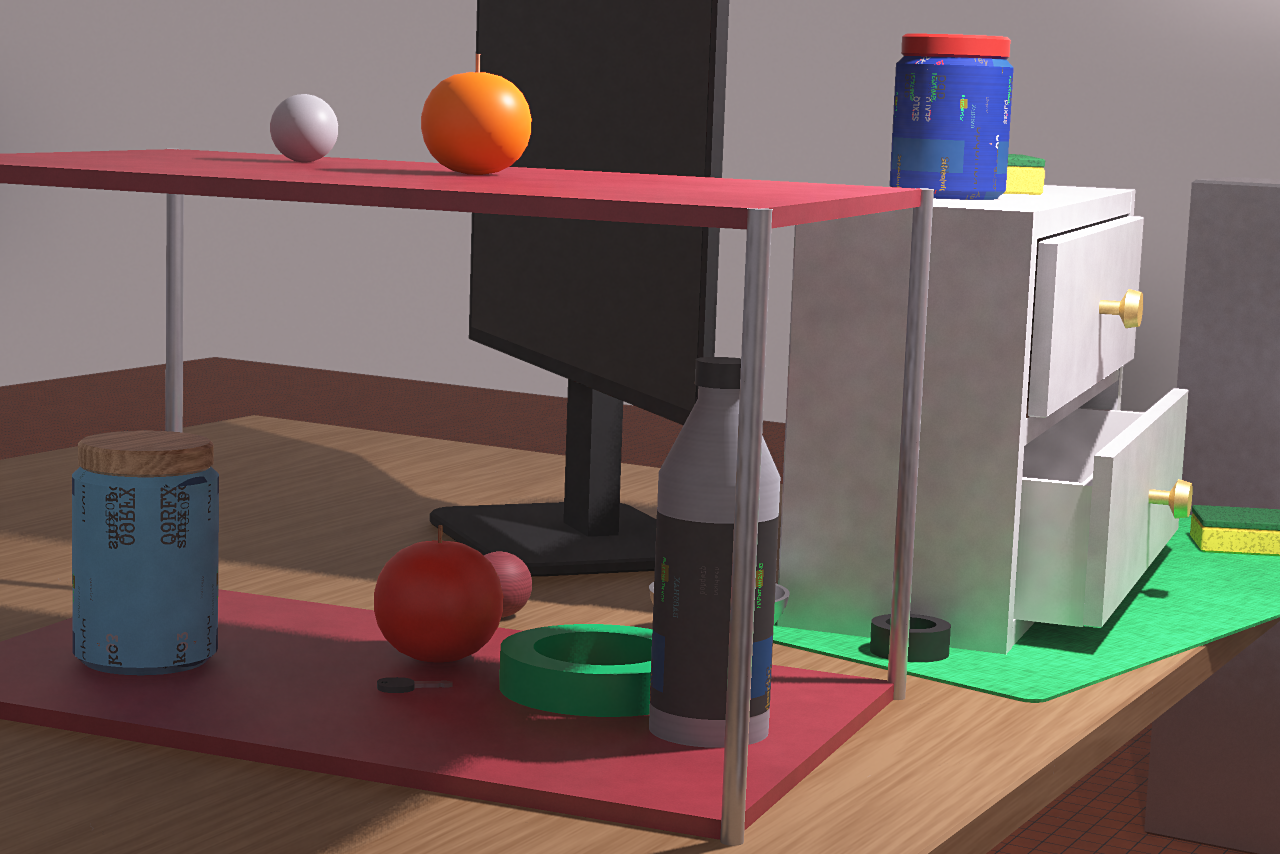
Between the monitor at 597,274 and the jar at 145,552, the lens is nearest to the jar.
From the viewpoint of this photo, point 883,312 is 1.43 m away.
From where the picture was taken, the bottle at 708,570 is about 1.17 m away.
